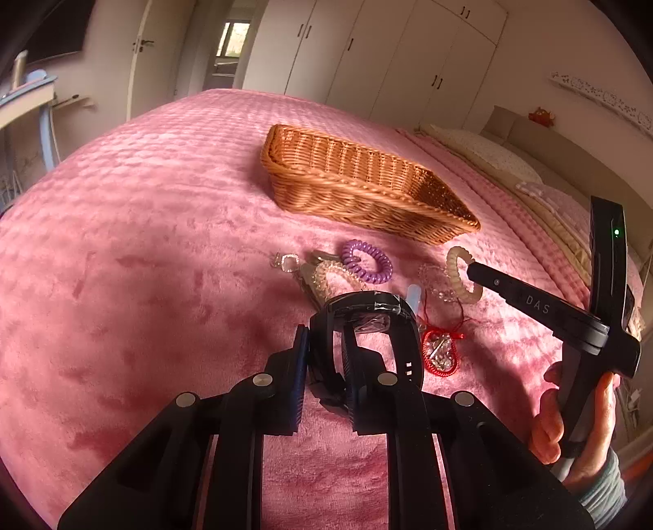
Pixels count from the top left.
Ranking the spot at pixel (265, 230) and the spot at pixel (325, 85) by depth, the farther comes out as the spot at pixel (325, 85).
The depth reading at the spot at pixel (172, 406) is 2.3 inches.
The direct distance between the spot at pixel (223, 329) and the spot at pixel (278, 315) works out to 1.6 inches.
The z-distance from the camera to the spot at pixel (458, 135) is 48.2 inches.
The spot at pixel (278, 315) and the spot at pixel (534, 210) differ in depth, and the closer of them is the spot at pixel (278, 315).
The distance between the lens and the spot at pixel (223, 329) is 5.8 inches.
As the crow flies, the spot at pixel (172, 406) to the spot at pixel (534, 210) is 43.8 inches.
